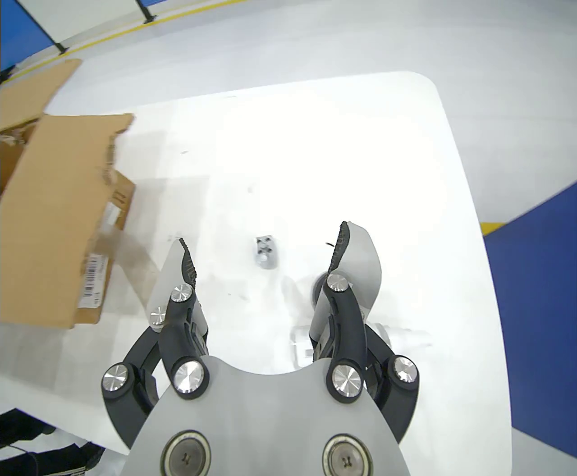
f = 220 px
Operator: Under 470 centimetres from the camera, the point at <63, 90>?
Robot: yes
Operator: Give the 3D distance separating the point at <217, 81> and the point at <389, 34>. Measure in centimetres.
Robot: 125.9 centimetres
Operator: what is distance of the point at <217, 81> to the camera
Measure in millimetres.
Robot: 1541 millimetres
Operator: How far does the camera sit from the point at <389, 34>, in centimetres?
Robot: 140.3 centimetres
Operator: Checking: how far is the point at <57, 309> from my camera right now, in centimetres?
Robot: 17.1 centimetres
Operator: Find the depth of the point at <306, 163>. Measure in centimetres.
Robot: 33.2 centimetres
